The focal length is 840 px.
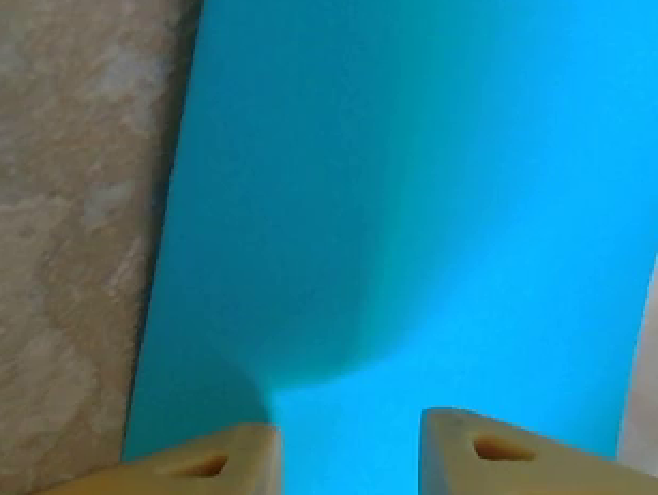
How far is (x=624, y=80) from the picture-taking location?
0.338 ft

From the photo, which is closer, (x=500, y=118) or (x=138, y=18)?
(x=138, y=18)

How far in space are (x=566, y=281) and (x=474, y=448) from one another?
0.146ft

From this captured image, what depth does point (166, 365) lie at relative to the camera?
7.8cm

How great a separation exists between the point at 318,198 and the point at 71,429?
3.0cm

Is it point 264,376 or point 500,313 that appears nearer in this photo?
point 264,376

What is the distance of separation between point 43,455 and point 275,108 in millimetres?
36

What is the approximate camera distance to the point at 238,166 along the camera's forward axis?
2.75 inches

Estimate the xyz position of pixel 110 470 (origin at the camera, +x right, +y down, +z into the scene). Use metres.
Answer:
(-0.020, 0.021, 0.081)

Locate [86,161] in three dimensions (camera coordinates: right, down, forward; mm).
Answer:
(-17, -6, 60)

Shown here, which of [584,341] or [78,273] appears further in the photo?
[584,341]

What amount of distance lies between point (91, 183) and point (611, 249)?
0.088m

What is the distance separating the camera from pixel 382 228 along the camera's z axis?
0.087 meters

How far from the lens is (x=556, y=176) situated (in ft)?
0.342

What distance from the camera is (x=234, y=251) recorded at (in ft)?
0.248

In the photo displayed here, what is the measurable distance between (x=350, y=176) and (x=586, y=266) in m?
0.057

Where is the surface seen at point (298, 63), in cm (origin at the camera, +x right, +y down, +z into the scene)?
(-0.2, -1.5, 6.8)

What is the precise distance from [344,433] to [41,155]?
0.059 metres

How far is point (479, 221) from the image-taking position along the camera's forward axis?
98mm

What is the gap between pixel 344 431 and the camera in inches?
4.11

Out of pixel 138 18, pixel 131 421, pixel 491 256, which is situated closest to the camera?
pixel 138 18

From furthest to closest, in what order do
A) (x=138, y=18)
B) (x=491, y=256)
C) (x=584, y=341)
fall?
(x=584, y=341) → (x=491, y=256) → (x=138, y=18)

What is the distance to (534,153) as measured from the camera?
0.322 feet
